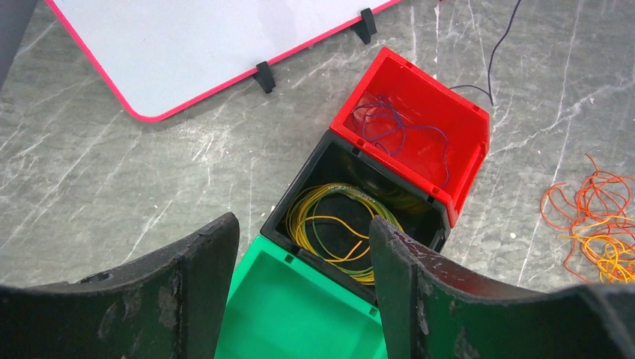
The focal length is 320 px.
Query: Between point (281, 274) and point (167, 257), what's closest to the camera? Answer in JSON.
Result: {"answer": "point (167, 257)"}
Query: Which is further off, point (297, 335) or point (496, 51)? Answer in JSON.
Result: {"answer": "point (496, 51)"}
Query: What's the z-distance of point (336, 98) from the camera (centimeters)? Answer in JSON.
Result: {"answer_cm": 41.5}
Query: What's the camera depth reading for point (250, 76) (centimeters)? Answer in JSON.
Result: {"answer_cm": 40.1}
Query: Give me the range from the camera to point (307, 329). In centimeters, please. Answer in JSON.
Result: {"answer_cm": 34.3}
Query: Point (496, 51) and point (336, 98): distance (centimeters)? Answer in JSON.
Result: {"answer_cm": 26.7}
